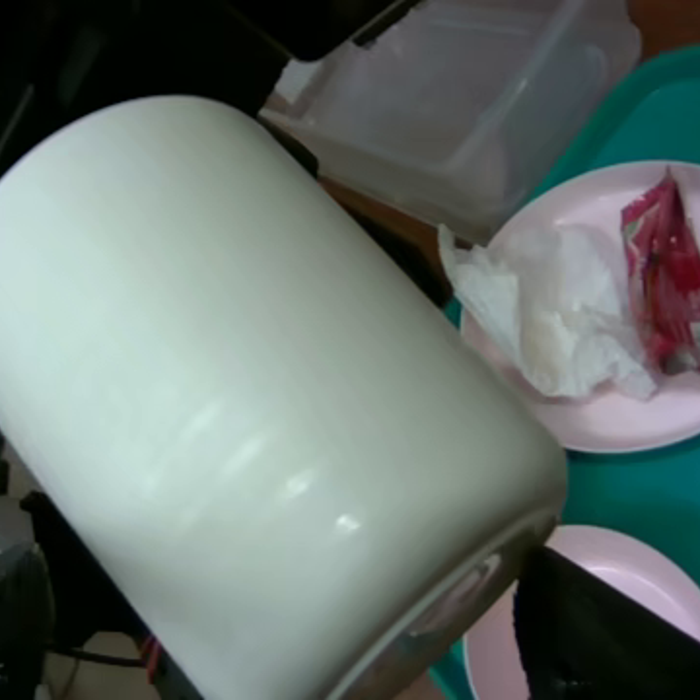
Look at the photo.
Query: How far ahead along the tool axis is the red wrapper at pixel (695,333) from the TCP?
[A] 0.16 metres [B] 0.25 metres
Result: [B]
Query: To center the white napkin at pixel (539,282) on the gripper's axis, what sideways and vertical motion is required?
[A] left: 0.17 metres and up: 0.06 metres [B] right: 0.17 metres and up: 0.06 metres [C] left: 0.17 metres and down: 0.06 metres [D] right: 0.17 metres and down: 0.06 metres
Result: [D]
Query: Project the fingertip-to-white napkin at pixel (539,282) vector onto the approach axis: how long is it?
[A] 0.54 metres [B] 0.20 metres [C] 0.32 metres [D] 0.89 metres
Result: [C]
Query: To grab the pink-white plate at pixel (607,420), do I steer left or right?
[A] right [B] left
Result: [A]
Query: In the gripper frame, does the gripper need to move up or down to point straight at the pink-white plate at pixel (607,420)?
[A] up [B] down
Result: [B]
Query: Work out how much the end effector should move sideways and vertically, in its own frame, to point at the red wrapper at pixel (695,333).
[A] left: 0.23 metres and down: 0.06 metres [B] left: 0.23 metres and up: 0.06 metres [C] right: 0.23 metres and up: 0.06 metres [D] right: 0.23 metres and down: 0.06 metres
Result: [D]
